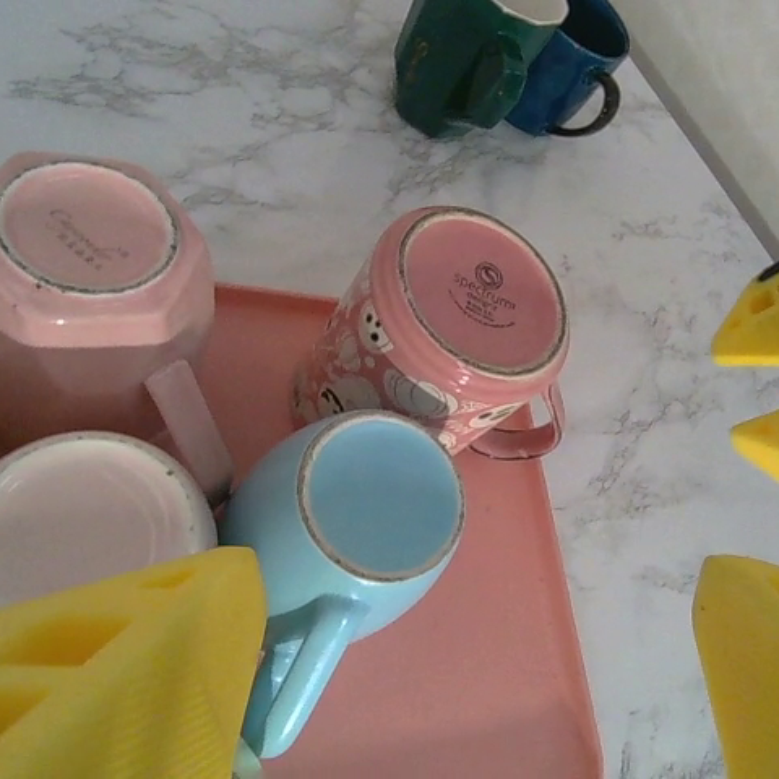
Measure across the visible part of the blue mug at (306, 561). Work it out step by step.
Actual size ≈ 6.8 cm
Edge pixels: (233, 496), (380, 627)
Size in the image = sqrt((380 - 233)^2 + (627 - 496)^2) = 197 px
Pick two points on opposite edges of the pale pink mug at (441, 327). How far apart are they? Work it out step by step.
Actual size ≈ 9.0 cm
Edge pixels: (338, 307), (566, 352)
Size in the image = sqrt((566 - 338)^2 + (352 - 307)^2) = 232 px
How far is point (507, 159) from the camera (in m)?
0.479
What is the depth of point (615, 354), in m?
0.446
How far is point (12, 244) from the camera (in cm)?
16.9
